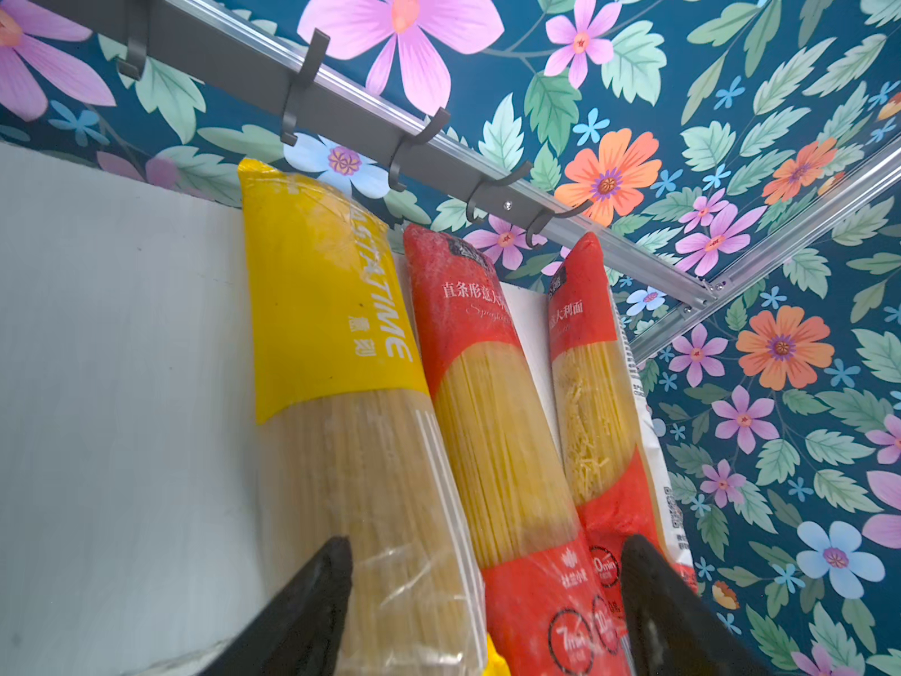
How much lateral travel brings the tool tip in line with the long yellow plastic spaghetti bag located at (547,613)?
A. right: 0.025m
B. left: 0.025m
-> A
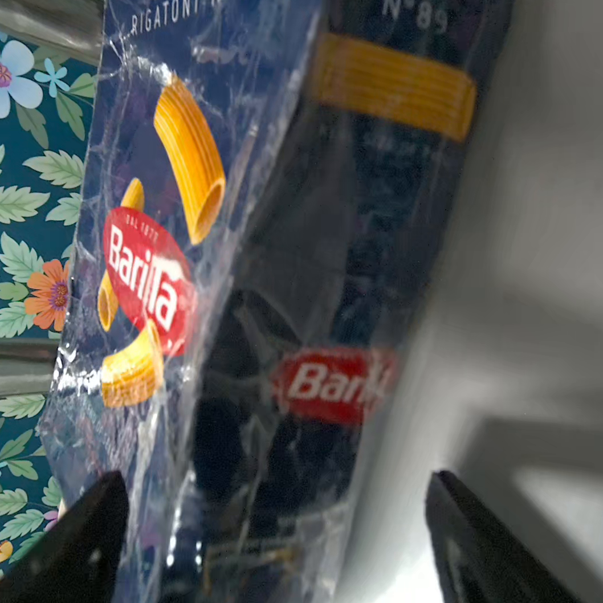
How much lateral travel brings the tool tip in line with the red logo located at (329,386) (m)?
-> Right: 0.013m
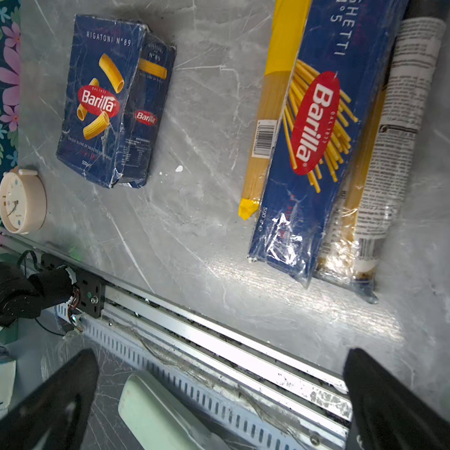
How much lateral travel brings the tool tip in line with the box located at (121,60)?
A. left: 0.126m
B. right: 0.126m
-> A
